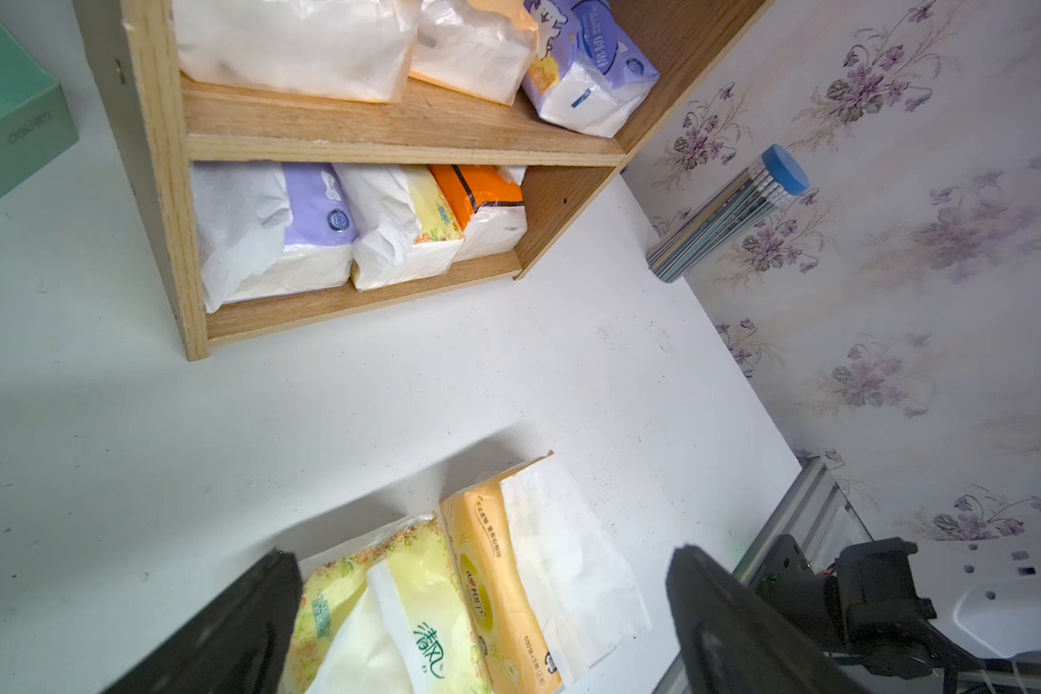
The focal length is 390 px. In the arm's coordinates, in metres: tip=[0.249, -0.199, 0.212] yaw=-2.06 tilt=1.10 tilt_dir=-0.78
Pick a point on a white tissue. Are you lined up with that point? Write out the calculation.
White tissue: at (576, 573)
Spot straight below the gripper: (345, 588)
Error right in the picture ≈ 0.154 m
Error up in the picture ≈ 0.011 m
Picture right, in the arm's axes = (cos(yaw), sin(yaw)) = (cos(-2.06), sin(-2.06)) = (-0.470, -0.883)
Picture up, in the arm's axes = (-sin(yaw), cos(yaw)) = (0.883, -0.470)
Move = error right × picture right + error up × picture up = 0.154 × (-0.470, -0.883) + 0.011 × (0.883, -0.470) = (-0.063, -0.141) m
Target = tip + move = (0.249, -0.199) + (-0.063, -0.141) = (0.186, -0.340) m
Length of the move = √((-0.063)² + (-0.141)²) = 0.154 m
Lined up (within 0.02 m)? 0.154 ≥ 0.02, so no
